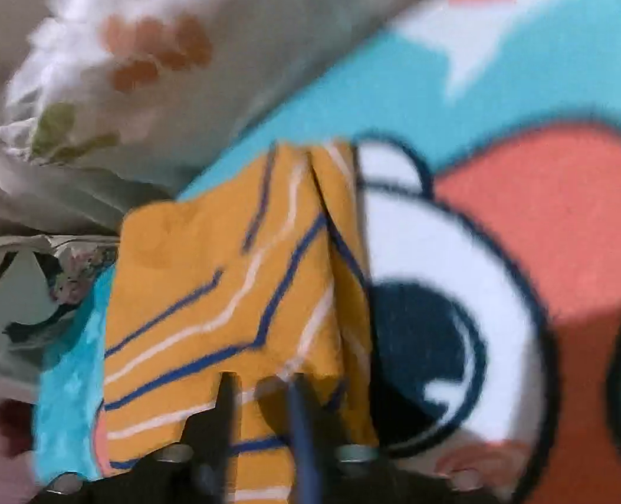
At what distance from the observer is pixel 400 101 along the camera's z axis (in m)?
0.201

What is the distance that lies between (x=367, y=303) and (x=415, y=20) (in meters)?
0.197

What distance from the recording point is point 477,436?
0.119 m

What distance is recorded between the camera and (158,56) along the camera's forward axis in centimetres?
20.4

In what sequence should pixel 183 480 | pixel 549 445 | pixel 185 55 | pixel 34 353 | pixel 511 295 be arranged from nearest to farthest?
pixel 183 480 < pixel 549 445 < pixel 511 295 < pixel 185 55 < pixel 34 353

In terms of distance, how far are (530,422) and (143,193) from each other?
0.441 metres

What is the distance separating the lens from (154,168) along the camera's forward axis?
323 mm

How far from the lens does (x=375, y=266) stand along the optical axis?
0.180m

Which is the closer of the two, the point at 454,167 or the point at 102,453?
the point at 454,167

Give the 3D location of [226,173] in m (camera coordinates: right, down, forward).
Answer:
(-0.071, -0.069, 0.301)

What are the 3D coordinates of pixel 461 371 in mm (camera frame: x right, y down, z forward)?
(64, 47, 134)

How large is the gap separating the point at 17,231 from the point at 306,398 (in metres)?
0.481

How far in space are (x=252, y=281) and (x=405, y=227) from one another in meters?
0.080

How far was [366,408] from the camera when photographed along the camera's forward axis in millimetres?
145

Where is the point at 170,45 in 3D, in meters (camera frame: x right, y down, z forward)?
(-0.087, -0.140, 0.199)

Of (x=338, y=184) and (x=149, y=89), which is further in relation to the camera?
(x=149, y=89)

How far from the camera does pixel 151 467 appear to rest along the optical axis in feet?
0.218

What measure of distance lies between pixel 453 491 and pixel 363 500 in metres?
0.023

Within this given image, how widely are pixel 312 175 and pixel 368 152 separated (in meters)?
0.041

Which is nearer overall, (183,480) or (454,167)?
(183,480)

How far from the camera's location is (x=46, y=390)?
0.524 metres

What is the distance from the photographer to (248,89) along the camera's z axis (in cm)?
25.2

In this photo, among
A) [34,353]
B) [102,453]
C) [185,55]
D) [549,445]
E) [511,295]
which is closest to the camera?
[549,445]
